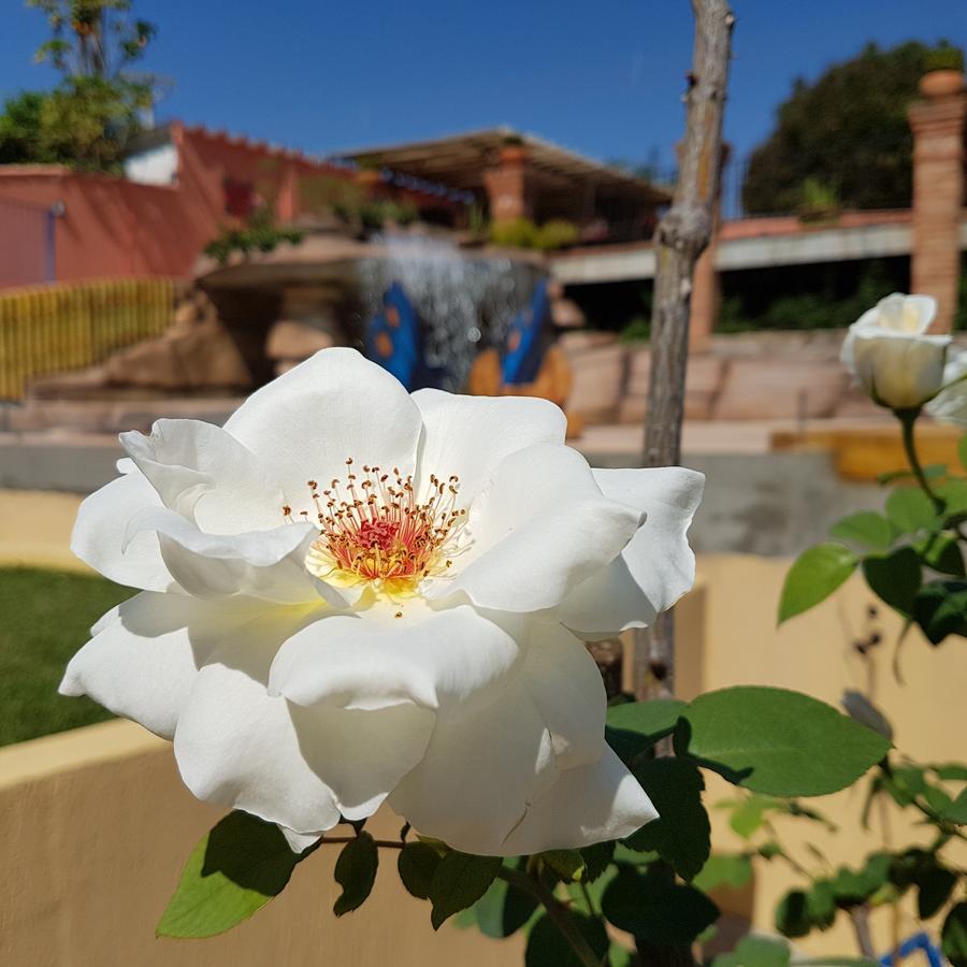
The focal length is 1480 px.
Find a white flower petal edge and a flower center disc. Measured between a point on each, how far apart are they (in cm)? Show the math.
White flower petal edge: at (375, 641), depth: about 25.3 cm
Flower center disc: at (381, 529), depth: about 26.7 cm
Offset across the image: about 1.9 cm
Depth offset = 26.7 - 25.3 = 1.4 cm
Distance = sqrt(offset across the image^2 + depth offset^2) = sqrt(1.9^2 + 1.4^2) = 2.4 cm
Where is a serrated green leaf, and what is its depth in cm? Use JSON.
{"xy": [778, 741], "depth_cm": 27.1}
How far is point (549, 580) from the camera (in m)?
0.25
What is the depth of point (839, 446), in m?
0.39
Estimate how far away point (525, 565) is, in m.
0.25
